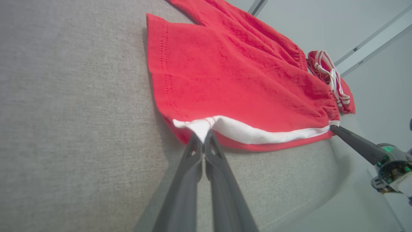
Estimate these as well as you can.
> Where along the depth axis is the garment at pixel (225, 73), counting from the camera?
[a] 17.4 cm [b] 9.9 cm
[a] 17.4 cm
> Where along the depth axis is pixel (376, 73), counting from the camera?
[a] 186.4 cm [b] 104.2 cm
[b] 104.2 cm
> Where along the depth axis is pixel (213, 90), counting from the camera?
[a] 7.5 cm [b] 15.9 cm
[b] 15.9 cm
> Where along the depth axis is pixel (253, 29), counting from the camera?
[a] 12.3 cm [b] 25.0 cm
[b] 25.0 cm
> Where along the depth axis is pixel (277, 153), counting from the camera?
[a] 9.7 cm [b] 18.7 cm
[b] 18.7 cm
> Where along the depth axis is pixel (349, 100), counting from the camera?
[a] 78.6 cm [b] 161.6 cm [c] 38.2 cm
[c] 38.2 cm
